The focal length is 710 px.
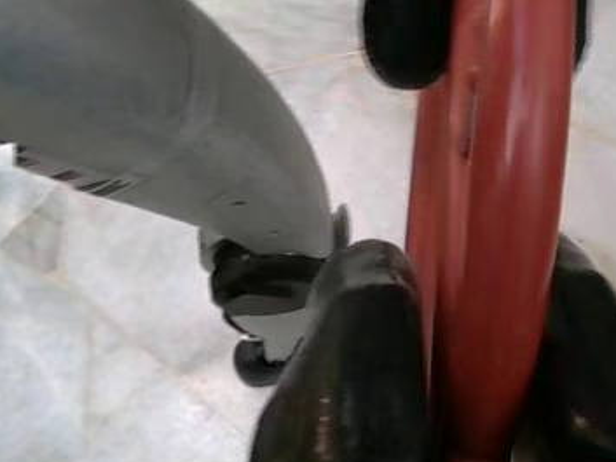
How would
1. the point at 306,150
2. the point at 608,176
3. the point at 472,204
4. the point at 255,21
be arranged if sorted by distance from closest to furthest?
the point at 472,204 → the point at 306,150 → the point at 608,176 → the point at 255,21

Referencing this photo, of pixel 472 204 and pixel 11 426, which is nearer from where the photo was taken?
pixel 472 204

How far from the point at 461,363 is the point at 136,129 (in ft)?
0.863

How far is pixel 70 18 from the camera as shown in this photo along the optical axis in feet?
0.899

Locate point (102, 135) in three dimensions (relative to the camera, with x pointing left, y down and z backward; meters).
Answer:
(0.081, -0.038, -0.301)

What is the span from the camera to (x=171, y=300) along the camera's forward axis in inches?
35.30

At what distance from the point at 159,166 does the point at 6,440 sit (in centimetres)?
67.9

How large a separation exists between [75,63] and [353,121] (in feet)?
2.258

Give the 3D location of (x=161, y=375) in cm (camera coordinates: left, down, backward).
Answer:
(17.2, 17.5, -85.6)

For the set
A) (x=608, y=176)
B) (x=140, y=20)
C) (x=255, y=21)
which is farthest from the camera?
(x=255, y=21)

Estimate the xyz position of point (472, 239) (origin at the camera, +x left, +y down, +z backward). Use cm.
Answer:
(-1.4, 0.1, -5.9)

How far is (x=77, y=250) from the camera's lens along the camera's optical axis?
3.165 feet

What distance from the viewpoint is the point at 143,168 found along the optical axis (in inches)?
12.76

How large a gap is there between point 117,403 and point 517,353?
85.2cm

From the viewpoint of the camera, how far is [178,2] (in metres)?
0.317

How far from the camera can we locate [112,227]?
3.173ft

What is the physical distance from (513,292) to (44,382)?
3.007 ft

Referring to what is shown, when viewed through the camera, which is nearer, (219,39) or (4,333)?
(219,39)

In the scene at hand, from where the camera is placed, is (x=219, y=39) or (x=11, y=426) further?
(x=11, y=426)

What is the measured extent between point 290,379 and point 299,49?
3.245ft

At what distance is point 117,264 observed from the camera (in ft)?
3.085

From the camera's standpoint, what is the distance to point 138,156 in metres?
0.316

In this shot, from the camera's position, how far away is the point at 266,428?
6.3 centimetres
